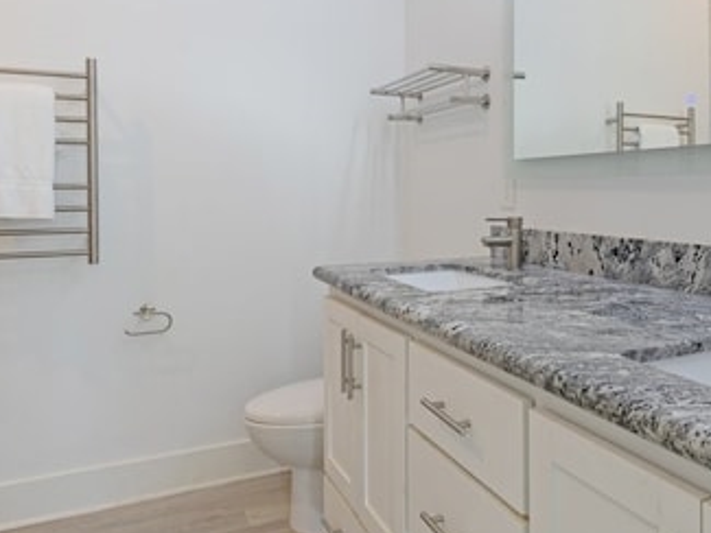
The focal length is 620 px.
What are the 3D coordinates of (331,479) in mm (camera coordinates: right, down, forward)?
(-50, 568, 1781)

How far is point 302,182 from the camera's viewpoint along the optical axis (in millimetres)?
2480

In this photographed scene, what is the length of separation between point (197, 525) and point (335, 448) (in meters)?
0.71

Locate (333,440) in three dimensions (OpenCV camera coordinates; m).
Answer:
(-0.05, 0.46, 1.76)

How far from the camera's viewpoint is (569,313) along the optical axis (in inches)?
43.1

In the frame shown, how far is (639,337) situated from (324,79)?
1.86 m

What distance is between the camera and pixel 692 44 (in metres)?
1.19

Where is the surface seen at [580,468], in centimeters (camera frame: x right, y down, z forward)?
(28, 24, 75)

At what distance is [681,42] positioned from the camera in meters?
1.22

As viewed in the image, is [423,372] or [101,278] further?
[101,278]

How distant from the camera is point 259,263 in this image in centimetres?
246

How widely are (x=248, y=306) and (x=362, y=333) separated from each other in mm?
1065

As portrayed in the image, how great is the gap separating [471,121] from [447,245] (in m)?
0.48

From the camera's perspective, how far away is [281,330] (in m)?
2.51

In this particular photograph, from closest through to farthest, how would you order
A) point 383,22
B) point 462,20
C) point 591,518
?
point 591,518 < point 462,20 < point 383,22

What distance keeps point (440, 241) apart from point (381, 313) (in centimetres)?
102

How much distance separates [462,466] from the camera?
41.3 inches

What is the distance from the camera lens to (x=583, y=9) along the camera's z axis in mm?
1531

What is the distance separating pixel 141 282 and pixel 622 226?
1654mm

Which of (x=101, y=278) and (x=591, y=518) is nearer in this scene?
(x=591, y=518)

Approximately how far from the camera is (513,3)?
181cm

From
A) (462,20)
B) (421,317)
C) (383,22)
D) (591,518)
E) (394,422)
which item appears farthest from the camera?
(383,22)

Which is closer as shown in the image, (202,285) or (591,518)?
(591,518)
